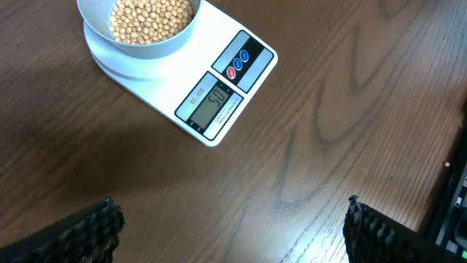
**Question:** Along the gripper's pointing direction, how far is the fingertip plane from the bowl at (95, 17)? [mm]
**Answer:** 187 millimeters

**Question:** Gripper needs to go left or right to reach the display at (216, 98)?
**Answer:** left

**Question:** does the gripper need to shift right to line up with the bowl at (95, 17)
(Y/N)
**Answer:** N

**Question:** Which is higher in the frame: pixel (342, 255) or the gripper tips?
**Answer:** the gripper tips

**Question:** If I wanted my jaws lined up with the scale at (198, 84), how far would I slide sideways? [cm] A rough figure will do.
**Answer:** left 4 centimeters

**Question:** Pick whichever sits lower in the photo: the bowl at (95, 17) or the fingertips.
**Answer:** the fingertips

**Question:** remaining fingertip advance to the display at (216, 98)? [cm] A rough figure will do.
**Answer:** 20 centimeters

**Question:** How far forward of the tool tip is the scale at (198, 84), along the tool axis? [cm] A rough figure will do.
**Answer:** 21 centimeters

